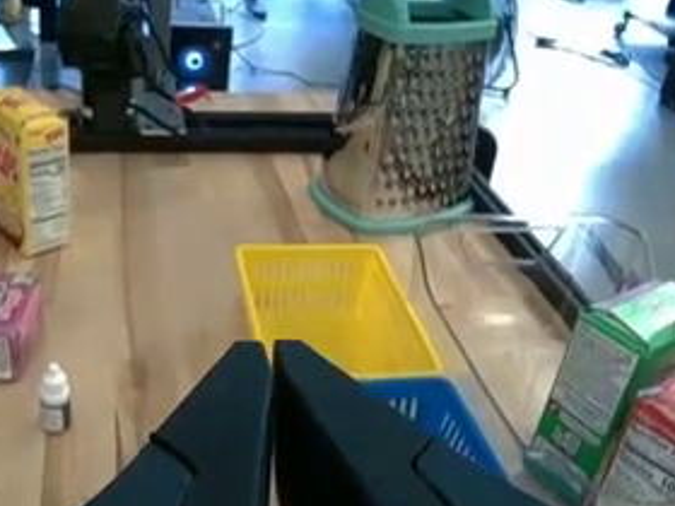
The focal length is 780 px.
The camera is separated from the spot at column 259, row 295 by 59.4 cm.
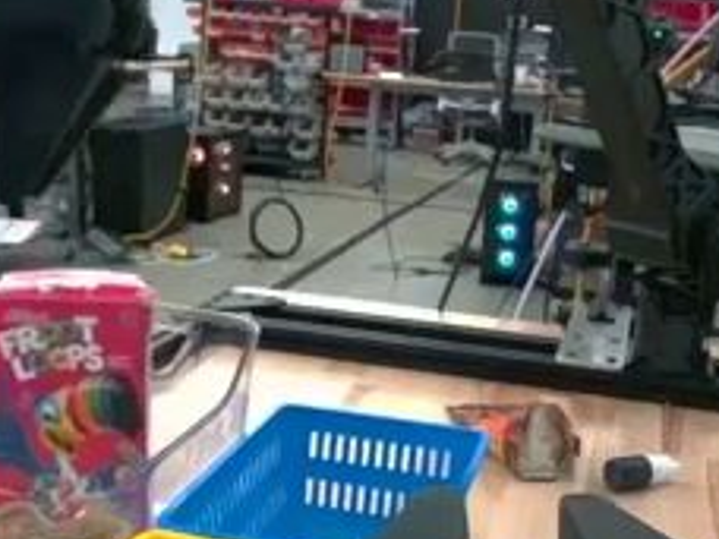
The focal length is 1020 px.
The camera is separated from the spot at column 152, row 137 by 372.7 cm.
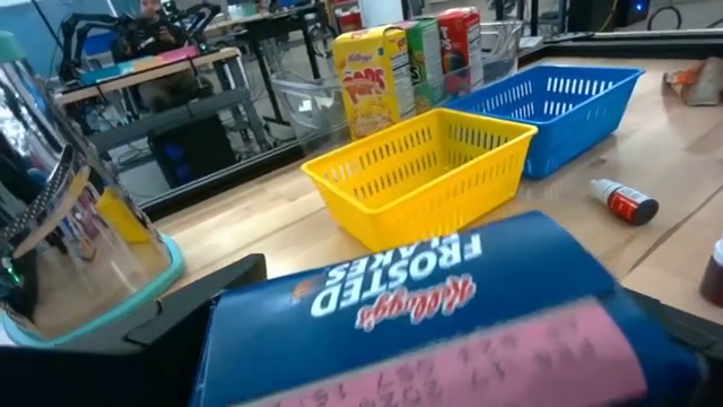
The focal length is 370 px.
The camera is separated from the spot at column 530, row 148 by 29.9 cm.
